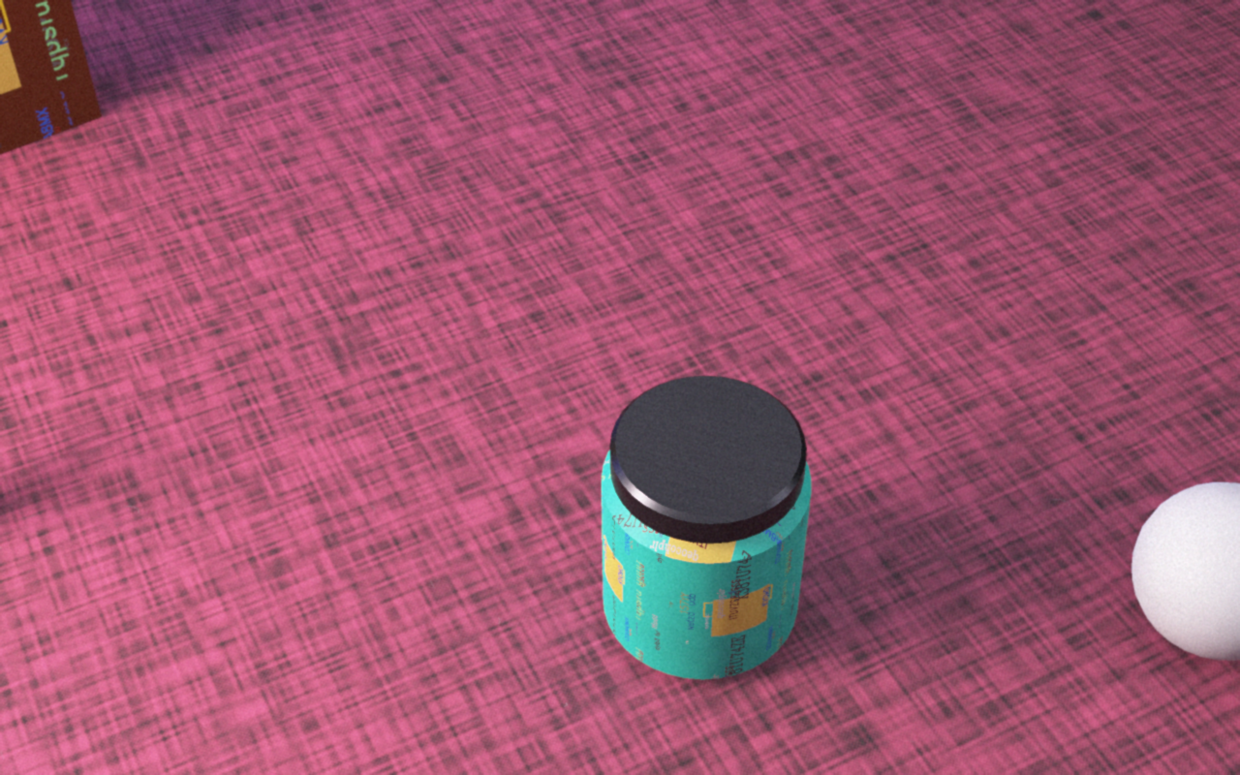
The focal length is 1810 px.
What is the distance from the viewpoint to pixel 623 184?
2.901ft

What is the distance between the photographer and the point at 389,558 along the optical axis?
727 millimetres

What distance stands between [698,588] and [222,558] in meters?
0.208

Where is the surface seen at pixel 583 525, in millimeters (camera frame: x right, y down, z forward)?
(-15, 56, 739)

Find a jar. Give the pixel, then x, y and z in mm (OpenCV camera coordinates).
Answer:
(704, 526), at (29, 48, 618)

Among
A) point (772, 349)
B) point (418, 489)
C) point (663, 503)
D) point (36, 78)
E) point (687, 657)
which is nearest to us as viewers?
point (663, 503)

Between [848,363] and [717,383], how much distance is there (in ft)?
0.513

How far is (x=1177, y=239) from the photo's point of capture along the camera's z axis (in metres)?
0.856

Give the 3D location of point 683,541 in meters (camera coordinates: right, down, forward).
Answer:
(0.022, 0.053, 0.629)

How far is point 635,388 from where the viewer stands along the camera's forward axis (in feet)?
2.594

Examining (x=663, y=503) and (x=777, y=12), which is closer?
(x=663, y=503)

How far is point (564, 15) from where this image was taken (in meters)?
0.980

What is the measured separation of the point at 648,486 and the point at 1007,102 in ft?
1.311

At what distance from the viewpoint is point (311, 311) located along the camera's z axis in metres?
0.824

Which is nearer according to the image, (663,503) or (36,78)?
(663,503)

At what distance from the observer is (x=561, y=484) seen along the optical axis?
2.472 feet

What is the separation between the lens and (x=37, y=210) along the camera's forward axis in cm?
87.2

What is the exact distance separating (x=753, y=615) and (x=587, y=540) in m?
0.100
